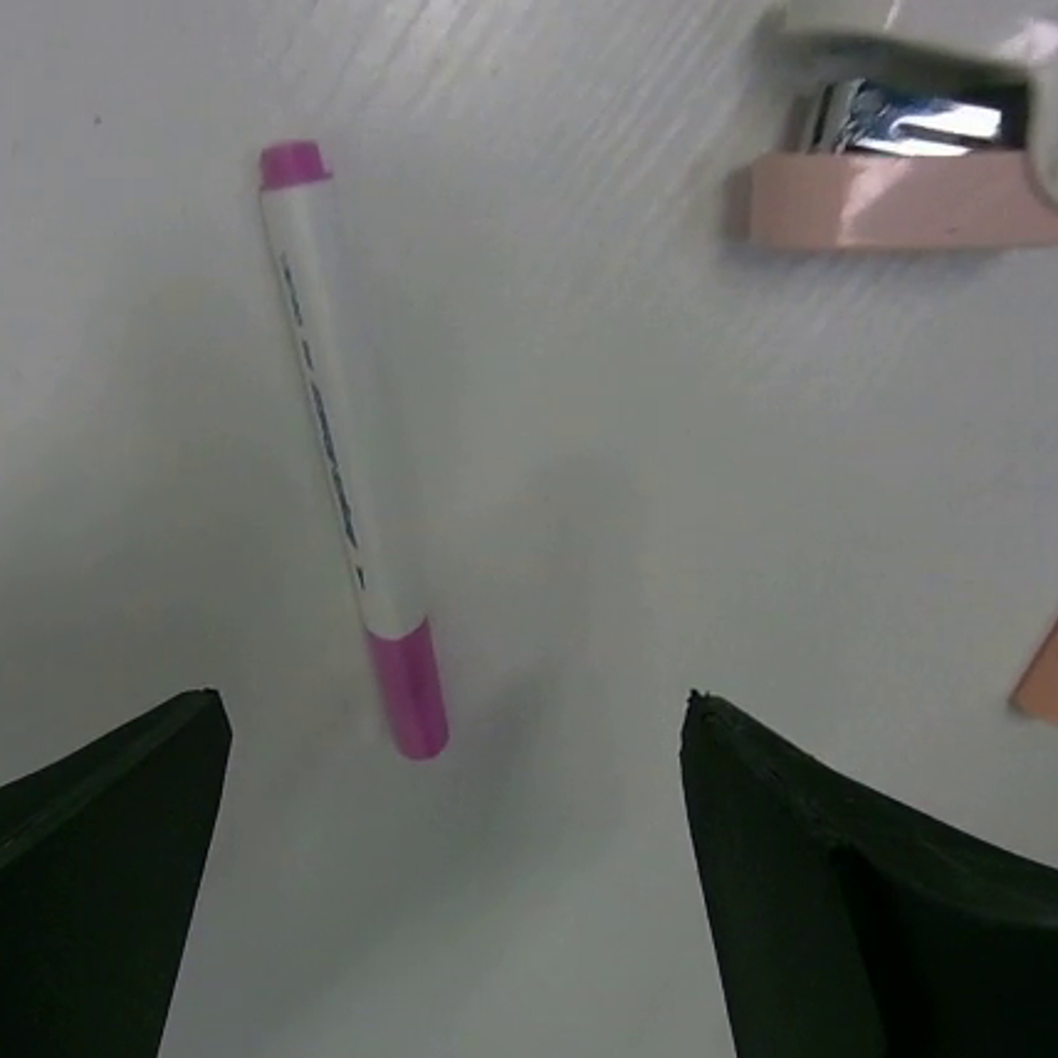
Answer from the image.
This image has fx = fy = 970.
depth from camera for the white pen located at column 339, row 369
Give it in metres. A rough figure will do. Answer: 0.18 m from the camera.
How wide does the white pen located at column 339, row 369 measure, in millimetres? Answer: Around 14 mm, I'd say.
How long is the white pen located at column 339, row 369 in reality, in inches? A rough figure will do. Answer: Roughly 5 in.
